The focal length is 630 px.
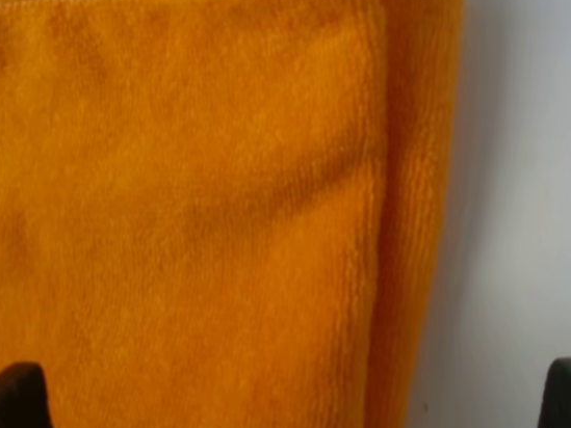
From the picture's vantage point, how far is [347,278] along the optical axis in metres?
0.15

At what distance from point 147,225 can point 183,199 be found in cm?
1.4

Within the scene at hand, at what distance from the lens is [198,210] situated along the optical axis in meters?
0.17

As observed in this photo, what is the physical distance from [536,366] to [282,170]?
0.252ft

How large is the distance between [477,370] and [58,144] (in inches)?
5.12

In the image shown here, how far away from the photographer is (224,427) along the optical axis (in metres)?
0.17

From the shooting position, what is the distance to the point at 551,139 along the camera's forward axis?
148 mm

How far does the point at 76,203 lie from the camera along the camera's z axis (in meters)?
0.18

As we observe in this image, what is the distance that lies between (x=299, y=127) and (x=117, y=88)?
5.5 centimetres

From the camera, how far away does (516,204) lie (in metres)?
0.15

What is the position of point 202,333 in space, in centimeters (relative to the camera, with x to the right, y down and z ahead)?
(-2.3, 3.3, 17.4)

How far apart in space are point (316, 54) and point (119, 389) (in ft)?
0.35

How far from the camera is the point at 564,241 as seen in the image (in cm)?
14.9

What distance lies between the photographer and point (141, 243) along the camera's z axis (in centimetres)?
17.6

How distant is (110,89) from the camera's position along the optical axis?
17.8cm

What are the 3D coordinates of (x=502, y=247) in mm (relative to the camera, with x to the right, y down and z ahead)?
(52, 8, 153)

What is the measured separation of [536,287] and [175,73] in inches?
4.20

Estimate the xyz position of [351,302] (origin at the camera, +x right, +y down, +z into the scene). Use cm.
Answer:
(1.6, 2.1, 15.2)
